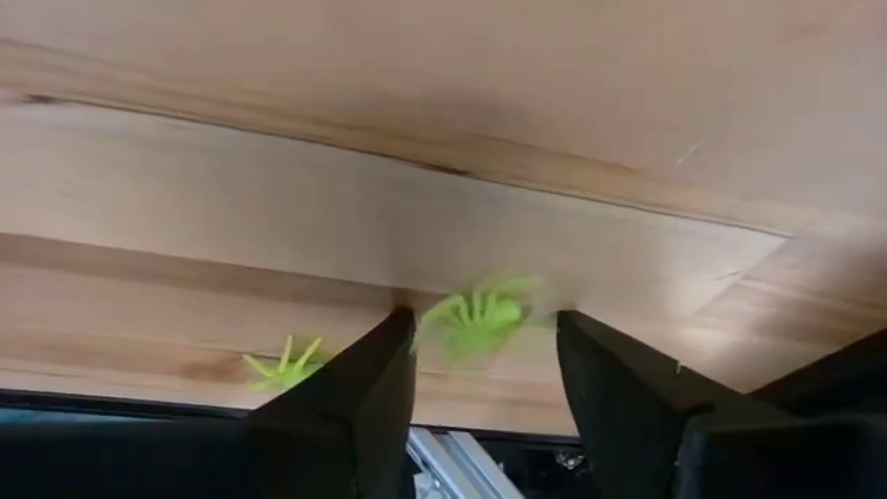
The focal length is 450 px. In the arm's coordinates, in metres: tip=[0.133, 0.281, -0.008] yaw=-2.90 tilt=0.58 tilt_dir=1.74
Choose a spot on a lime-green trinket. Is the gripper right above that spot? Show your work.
Lime-green trinket: at (488, 308)
Spot straight below the gripper: (495, 324)
Error right in the picture: about -0.002 m
Error up in the picture: about 0.008 m
Picture right, in the arm's axes = (cos(yaw), sin(yaw)) = (cos(-2.90), sin(-2.90)) = (-0.971, -0.239)
Picture up, in the arm's axes = (-sin(yaw), cos(yaw)) = (0.239, -0.971)
Move = error right * picture right + error up * picture up = -0.002 * (-0.971, -0.239) + 0.008 * (0.239, -0.971) = (0.004, -0.007) m
New position = tip + move = (0.133, 0.281) + (0.004, -0.007) = (0.137, 0.274) m
Length of the move = sqrt(0.004^2 + (-0.007)^2) = 0.008 m
Lined up (within 0.02 m)? 0.008 < 0.02, so yes
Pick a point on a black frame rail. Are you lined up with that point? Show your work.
Black frame rail: at (532, 455)
Spot straight below the gripper: (495, 324)
Error right in the picture: about 0.024 m
Error up in the picture: about -0.108 m
Picture right, in the arm's axes = (cos(yaw), sin(yaw)) = (cos(-2.90), sin(-2.90)) = (-0.971, -0.239)
Picture up, in the arm's axes = (-sin(yaw), cos(yaw)) = (0.239, -0.971)
Move = error right * picture right + error up * picture up = 0.024 * (-0.971, -0.239) + (-0.108) * (0.239, -0.971) = (-0.049, 0.099) m
New position = tip + move = (0.133, 0.281) + (-0.049, 0.099) = (0.084, 0.380) m
Length of the move = sqrt((-0.049)^2 + 0.099^2) = 0.110 m
Lined up (within 0.02 m)? 0.110 >= 0.02, so no
